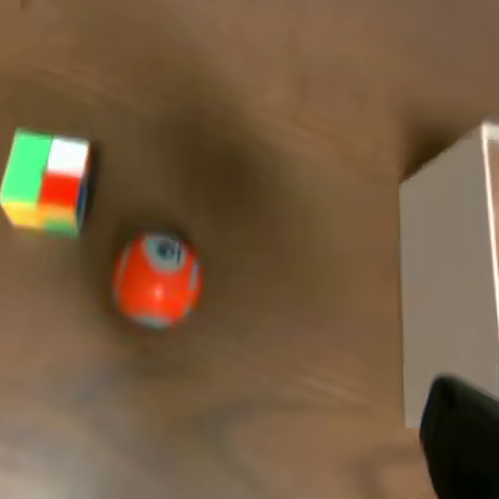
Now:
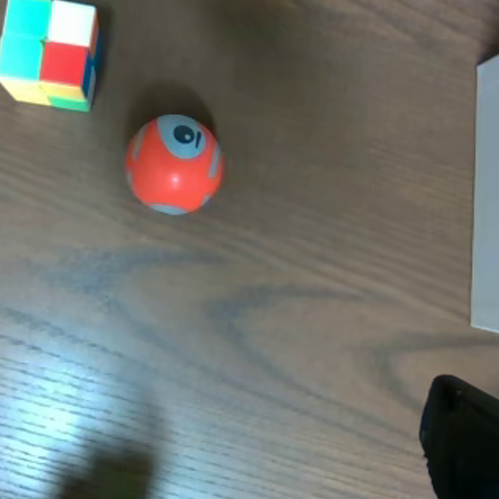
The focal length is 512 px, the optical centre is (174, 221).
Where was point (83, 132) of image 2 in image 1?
[74, 254]
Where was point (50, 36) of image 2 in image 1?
[49, 167]
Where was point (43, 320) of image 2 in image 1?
[26, 437]
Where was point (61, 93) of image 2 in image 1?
[56, 216]
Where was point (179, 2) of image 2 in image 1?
[158, 145]
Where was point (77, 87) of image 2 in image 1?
[71, 210]
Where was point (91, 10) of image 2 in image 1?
[86, 144]
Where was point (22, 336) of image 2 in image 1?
[5, 457]
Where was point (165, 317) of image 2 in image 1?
[148, 432]
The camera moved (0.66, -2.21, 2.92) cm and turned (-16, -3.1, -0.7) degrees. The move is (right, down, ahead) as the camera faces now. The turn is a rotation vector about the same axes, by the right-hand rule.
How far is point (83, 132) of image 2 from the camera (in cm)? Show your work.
In image 1: (74, 254)
Lens distortion: small
Without the rotation = (74, 254) rotated by (16, 3.1, 0.7) degrees = (101, 108)
Disparity in y = 108 - 132 = -24 px
Pixels from centre = 108 - 221 = -113 px
Depth = (focal length * move down - pixels from centre * move ahead) / disparity = (512 * (-2.21) - (-113) * 2.92) / (-24) = (-1131.52 - (-329.96)) / (-24) = -801.56 / (-24) = 33.4 cm
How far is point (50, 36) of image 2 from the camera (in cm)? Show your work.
In image 1: (49, 167)
Lens distortion: small
Without the rotation = (49, 167) rotated by (16, 3.1, 0.7) degrees = (72, 14)
Disparity in x = 72 - 50 = 22 px
Pixels from centre = 72 - 174 = -102 px
Depth = (focal length * move right - pixels from centre * move ahead) / disparity = (512 * 0.66 - (-102) * 2.92) / 22 = (337.92 - (-297.84)) / 22 = 635.76 / 22 = 28.9 cm
